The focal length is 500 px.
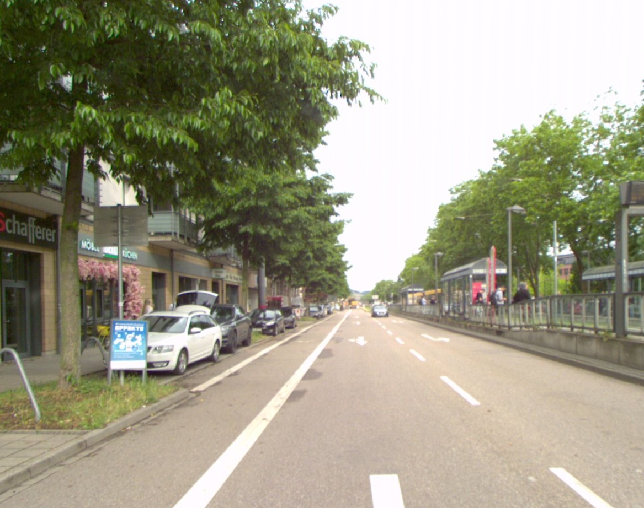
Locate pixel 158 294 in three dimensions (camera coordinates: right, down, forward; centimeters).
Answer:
(-760, 200, 2423)

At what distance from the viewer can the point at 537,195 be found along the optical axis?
40764 millimetres

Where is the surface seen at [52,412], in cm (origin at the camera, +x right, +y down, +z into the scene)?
(-395, 237, 749)

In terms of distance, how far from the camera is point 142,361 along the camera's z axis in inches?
362

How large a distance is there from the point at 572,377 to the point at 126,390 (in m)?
8.73

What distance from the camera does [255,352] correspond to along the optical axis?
1811cm

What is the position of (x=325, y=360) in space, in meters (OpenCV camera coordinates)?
(0.14, 3.22, 14.80)

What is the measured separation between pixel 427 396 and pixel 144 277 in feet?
53.1

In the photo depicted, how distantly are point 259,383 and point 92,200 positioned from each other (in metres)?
8.15

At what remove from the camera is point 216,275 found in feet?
105

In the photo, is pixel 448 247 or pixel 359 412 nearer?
pixel 359 412

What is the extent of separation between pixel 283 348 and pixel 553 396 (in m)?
12.7

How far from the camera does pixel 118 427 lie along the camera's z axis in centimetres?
685

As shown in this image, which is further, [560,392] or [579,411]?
[560,392]

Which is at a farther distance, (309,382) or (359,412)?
(309,382)

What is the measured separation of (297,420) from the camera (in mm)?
7339

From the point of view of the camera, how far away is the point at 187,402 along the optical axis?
9202 mm

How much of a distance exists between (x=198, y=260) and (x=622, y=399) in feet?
81.0

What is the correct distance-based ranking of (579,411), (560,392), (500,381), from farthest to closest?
(500,381) → (560,392) → (579,411)

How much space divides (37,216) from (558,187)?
130ft

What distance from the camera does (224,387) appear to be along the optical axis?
10758mm

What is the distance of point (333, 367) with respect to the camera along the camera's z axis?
13278mm

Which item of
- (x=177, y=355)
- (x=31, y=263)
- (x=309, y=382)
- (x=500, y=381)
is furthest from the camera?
(x=31, y=263)
